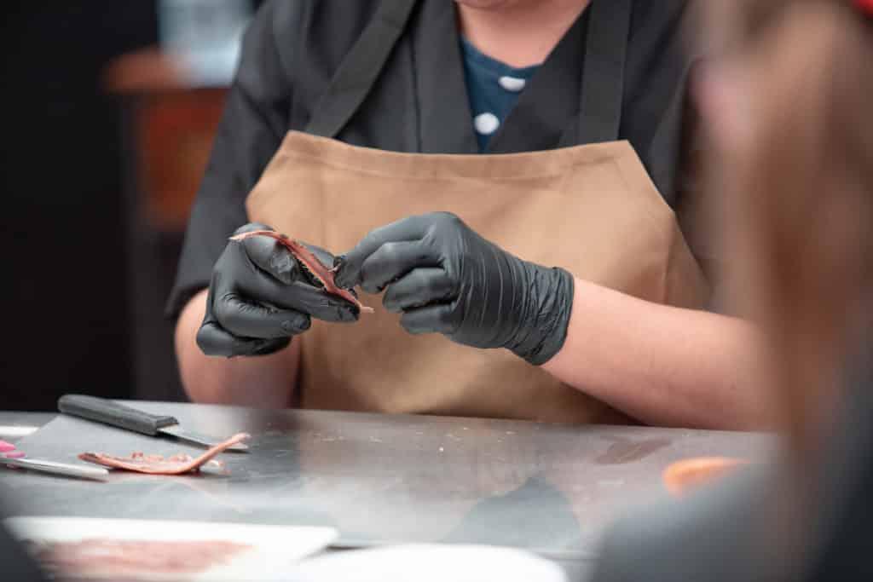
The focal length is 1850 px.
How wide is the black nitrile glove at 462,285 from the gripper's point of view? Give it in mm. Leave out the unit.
82
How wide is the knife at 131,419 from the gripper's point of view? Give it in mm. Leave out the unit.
17
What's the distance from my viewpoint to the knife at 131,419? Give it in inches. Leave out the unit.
57.9
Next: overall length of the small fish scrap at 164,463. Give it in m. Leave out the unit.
0.126
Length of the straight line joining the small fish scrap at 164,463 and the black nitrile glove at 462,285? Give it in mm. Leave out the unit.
271
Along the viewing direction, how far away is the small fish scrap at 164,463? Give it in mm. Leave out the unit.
1376
